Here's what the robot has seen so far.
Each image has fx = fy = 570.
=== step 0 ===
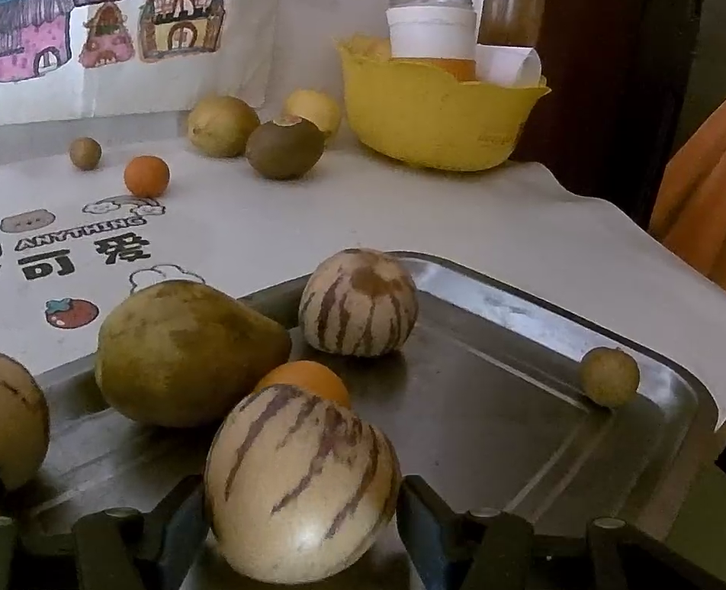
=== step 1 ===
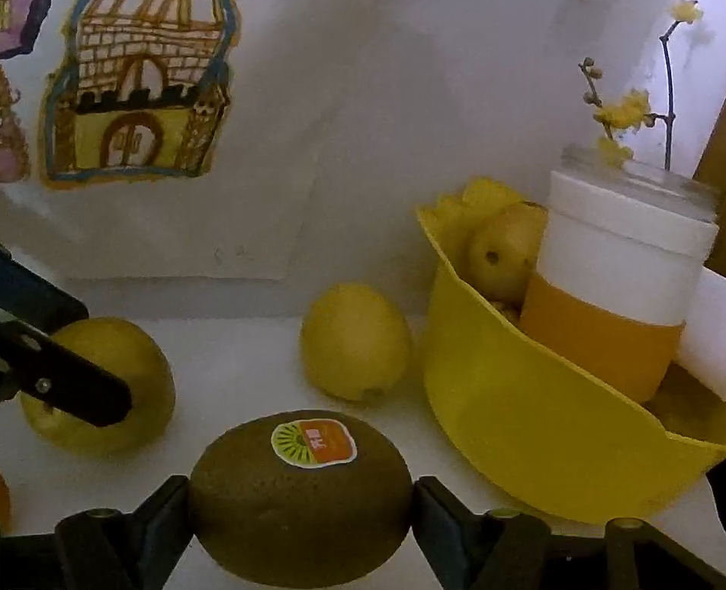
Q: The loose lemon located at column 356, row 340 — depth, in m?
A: 0.266
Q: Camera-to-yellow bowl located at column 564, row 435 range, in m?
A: 0.209
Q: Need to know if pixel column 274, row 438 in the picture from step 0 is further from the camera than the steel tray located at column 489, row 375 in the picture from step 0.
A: nope
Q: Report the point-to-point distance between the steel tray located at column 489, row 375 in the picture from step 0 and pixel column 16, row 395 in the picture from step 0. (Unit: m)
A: 0.192
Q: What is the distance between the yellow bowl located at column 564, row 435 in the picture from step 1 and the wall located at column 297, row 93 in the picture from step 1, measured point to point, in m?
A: 0.192
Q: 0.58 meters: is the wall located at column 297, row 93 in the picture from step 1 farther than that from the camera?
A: nope
